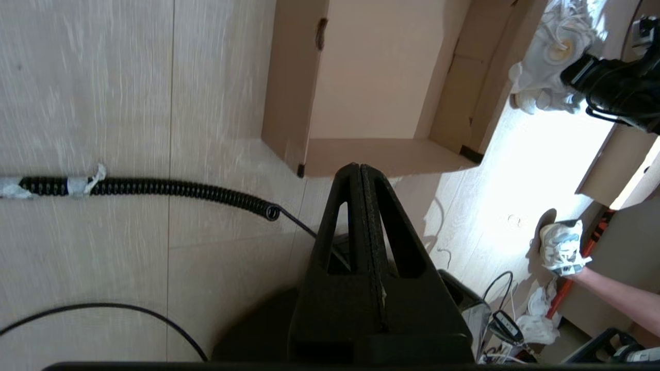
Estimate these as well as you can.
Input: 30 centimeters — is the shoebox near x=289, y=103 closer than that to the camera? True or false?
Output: False.
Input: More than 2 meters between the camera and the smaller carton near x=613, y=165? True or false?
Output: False.
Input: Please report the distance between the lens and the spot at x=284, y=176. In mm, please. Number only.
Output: 526
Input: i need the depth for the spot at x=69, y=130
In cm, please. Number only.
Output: 36.4
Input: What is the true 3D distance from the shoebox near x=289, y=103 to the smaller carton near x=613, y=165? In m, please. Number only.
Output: 1.166
